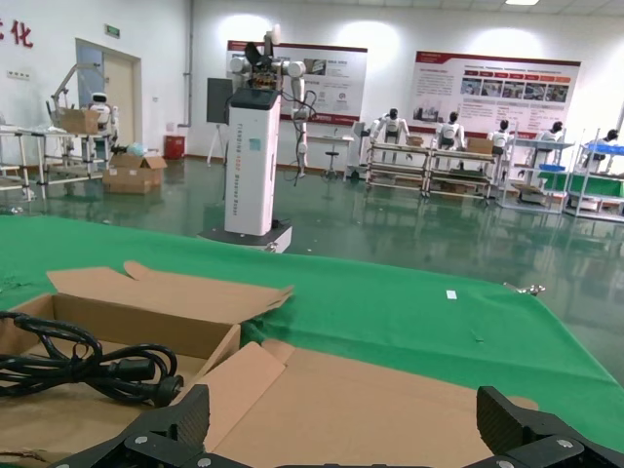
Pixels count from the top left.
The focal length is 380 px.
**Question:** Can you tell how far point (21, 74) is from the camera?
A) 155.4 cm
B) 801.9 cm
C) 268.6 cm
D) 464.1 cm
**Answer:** D

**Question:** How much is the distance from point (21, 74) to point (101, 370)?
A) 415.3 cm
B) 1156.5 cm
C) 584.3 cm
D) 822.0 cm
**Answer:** C

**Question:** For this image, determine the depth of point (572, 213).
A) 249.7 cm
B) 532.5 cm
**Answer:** B

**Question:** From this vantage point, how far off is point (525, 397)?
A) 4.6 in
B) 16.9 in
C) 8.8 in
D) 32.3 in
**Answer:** B

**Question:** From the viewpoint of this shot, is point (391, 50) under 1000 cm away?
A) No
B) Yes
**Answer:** B

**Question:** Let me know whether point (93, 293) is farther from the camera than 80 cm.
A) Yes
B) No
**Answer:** B

